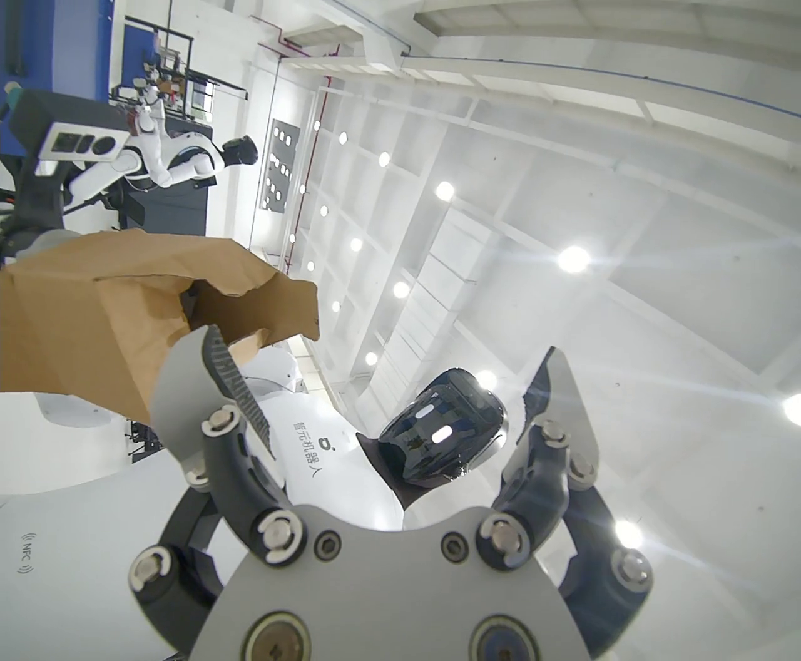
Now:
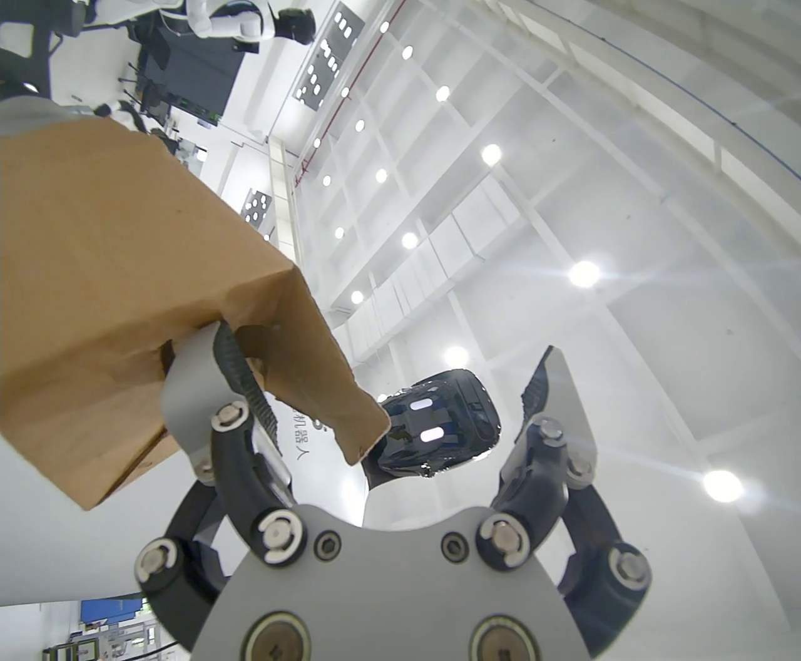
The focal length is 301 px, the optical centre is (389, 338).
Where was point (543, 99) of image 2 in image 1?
[471, 129]
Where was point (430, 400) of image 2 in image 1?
[432, 405]
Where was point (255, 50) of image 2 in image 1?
[214, 182]
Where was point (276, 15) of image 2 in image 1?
[221, 149]
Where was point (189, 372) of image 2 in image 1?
moved
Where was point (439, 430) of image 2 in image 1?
[448, 429]
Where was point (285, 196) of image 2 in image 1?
hidden
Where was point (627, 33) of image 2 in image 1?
[520, 46]
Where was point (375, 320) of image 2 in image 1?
[395, 373]
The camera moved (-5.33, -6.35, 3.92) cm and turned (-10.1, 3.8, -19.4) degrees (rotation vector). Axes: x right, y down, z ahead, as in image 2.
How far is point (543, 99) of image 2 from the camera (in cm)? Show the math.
In image 1: (471, 129)
Lens distortion: too large to triangulate
Depth by eye ≈ 425.8 cm
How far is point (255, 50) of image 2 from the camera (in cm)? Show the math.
In image 1: (214, 182)
Lens distortion: too large to triangulate
Depth by eye ≈ 171.0 cm
